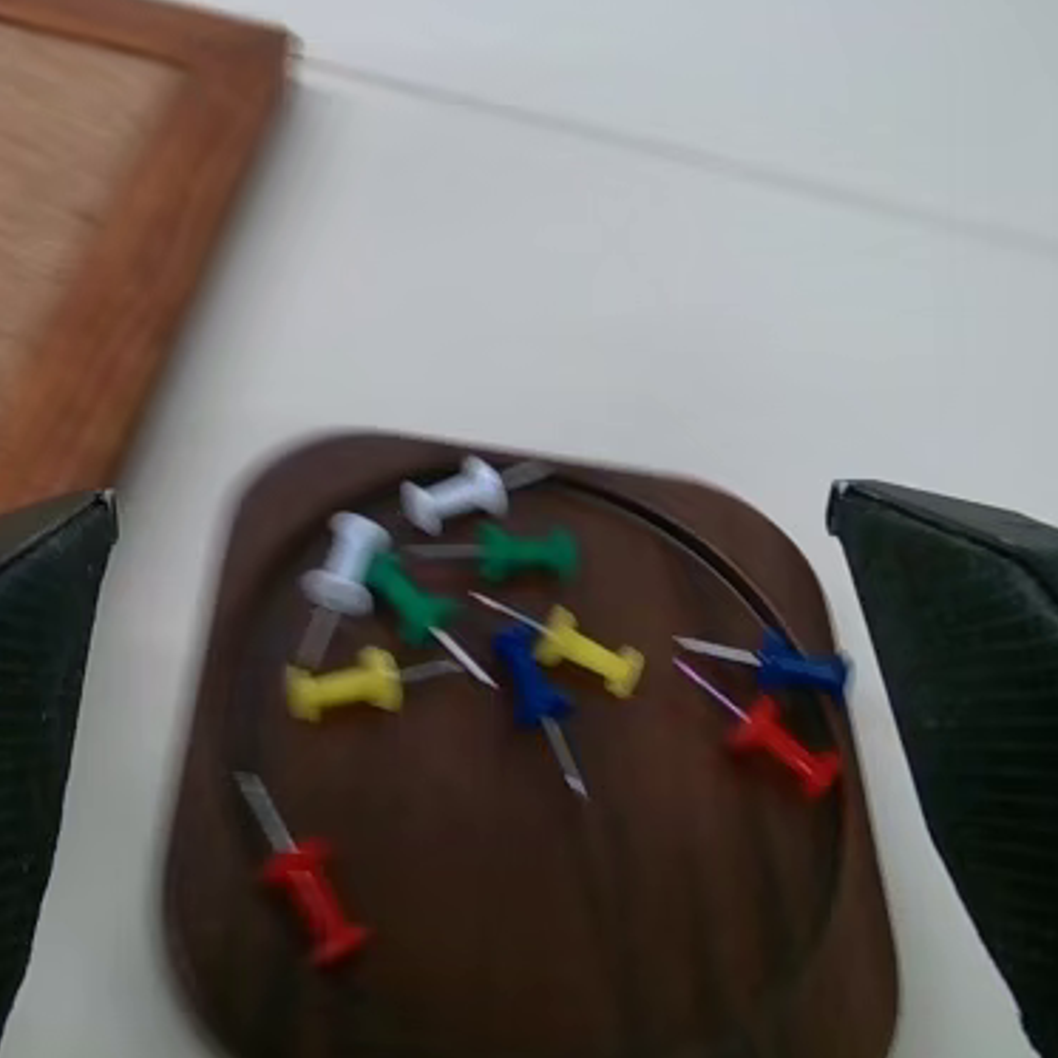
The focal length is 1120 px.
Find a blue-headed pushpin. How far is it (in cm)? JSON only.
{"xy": [778, 665], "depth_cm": 16.4}
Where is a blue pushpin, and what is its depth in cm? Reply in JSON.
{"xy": [543, 704], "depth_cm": 15.5}
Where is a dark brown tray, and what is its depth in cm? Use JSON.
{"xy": [676, 940], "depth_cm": 14.1}
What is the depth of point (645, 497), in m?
0.181
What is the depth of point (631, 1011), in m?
0.136
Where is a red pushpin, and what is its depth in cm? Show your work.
Position in the image: (299, 863)
Edges: (256, 779), (340, 959)
Size in pixels = sqrt((340 - 256)^2 + (959 - 779)^2) = 199 px
Real size ≈ 2.4 cm
Depth = focal length * real size / size in pixels = 1120 * 2.4 / 199 = 13.5 cm
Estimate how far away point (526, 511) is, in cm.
17.6
